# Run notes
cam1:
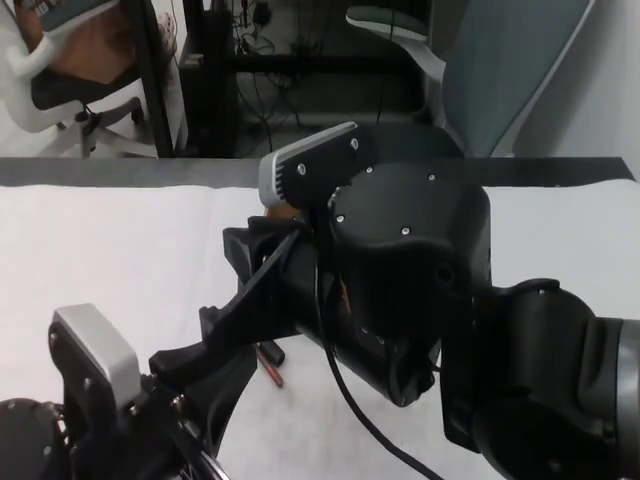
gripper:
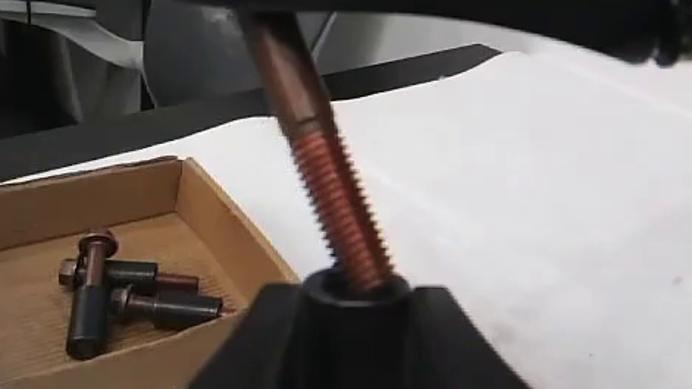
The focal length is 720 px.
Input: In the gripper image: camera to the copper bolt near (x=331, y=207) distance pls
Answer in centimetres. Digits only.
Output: 11.1
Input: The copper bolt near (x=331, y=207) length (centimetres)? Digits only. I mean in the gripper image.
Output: 4.7
